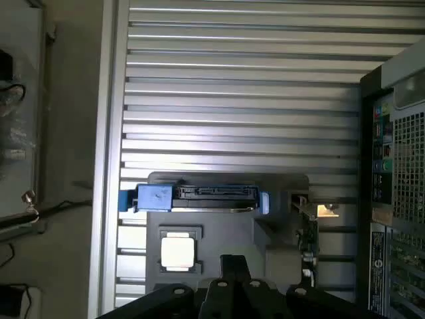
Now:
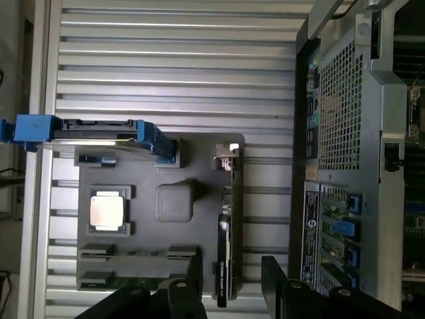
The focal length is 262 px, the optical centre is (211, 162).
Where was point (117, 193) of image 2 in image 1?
[187, 234]
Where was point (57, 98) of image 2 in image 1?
[122, 137]
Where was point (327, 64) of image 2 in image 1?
[405, 116]
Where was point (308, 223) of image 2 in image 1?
[374, 263]
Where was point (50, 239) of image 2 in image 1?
[116, 277]
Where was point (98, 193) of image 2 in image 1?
[168, 234]
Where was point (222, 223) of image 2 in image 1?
[304, 270]
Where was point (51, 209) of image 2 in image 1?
[117, 248]
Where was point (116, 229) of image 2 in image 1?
[187, 270]
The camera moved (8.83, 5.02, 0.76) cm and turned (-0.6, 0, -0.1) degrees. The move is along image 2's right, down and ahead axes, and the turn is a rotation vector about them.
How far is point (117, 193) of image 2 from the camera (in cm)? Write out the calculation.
In image 1: (187, 234)
Lens distortion: small
Without the rotation = (187, 234) rotated by (0.6, 0, 0.1) degrees = (187, 231)
Shift in x = 187 - 117 = 70 px
Pixels from centre = 187 - 211 = -24 px
Depth = (focal length * move right - pixels from centre * move ahead) / shift = (262 * 8.83 - (-24) * 0.76) / 70 = (2313.46 - (-18.24)) / 70 = 2331.7 / 70 = 33.3 cm
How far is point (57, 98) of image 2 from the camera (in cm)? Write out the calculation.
In image 1: (122, 137)
Lens distortion: small
Without the rotation = (122, 137) rotated by (0.6, 0, 0.1) degrees = (122, 134)
Shift in x = 122 - 57 = 65 px
Pixels from centre = 122 - 211 = -89 px
Depth = (focal length * move right - pixels from centre * move ahead) / shift = (262 * 8.83 - (-89) * 0.76) / 65 = (2313.46 - (-67.64)) / 65 = 2381.1 / 65 = 36.6 cm
